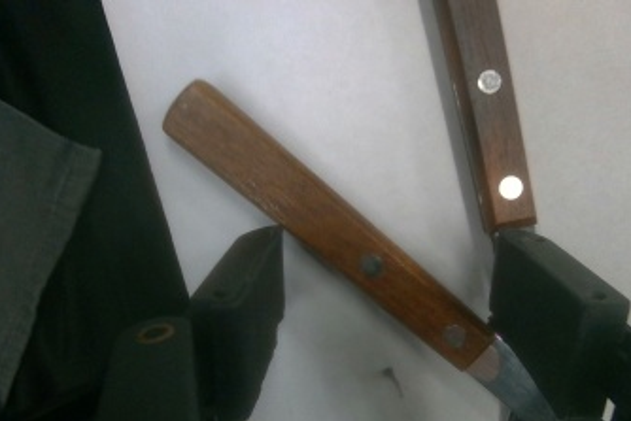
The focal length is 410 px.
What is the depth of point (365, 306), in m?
0.115
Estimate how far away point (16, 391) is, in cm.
16.2
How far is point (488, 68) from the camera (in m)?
0.105
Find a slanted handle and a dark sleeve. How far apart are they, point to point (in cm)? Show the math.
Slanted handle: pixel (327, 221), depth ≈ 10.4 cm
Dark sleeve: pixel (17, 246), depth ≈ 15.7 cm
Difference in the image plane ≈ 12.3 cm
Depth difference = 15.7 − 10.4 = 5.3 cm
Distance = √(difference in the image plane² + depth difference²) = √(12.3² + 5.3²) = 13.4 cm
